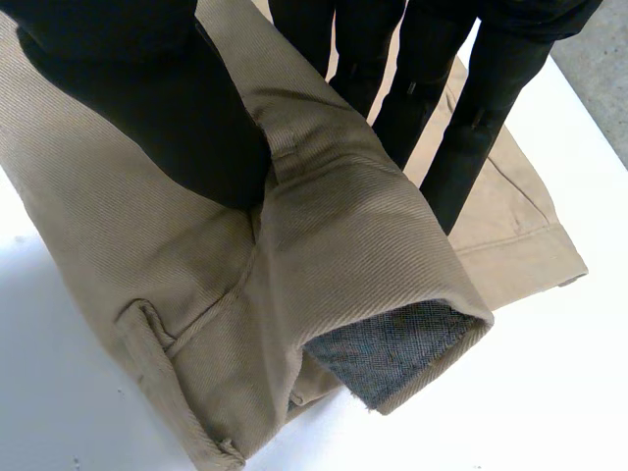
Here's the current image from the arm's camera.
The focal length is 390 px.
> How far are the spot at pixel [417, 398] and the spot at pixel [581, 86] from each other? Give it in centimeters.
62.1 cm
> Depth reading at the spot at pixel [563, 162]? Give it in centimeters.
43.3 cm
> So how far away from us is the spot at pixel [581, 86] in this picture? Give it in centimeters.
59.1 cm
> How much is the distance from the spot at pixel [572, 361] to the spot at pixel [538, 328]? Give it in centimeters.
3.9 cm
> Depth to the spot at pixel [538, 328], please. Give it in centimeters.
27.2 cm
> What is the depth value of the spot at pixel [572, 361]? Give it in centimeters.
27.7 cm
> I need to know which is nearer the camera, the spot at pixel [574, 359] or the spot at pixel [417, 398].
the spot at pixel [417, 398]
> Say the depth of the spot at pixel [590, 366]. Give it in centimeters.
28.7 cm
